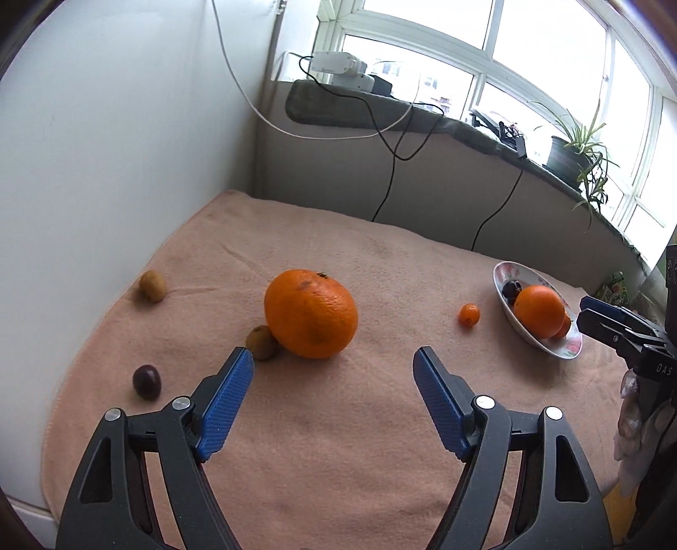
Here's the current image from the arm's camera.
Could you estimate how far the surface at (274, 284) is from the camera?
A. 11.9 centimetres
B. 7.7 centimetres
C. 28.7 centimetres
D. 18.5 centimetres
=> D.
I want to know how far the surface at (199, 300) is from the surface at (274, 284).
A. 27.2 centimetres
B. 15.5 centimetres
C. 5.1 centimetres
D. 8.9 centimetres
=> D.
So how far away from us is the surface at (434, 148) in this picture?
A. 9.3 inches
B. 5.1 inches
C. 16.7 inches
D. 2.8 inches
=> C.
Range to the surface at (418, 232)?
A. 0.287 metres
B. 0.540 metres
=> B.
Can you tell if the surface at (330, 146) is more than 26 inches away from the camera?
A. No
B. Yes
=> A.
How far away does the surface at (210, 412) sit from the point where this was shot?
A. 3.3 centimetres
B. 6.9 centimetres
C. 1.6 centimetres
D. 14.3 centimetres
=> B.
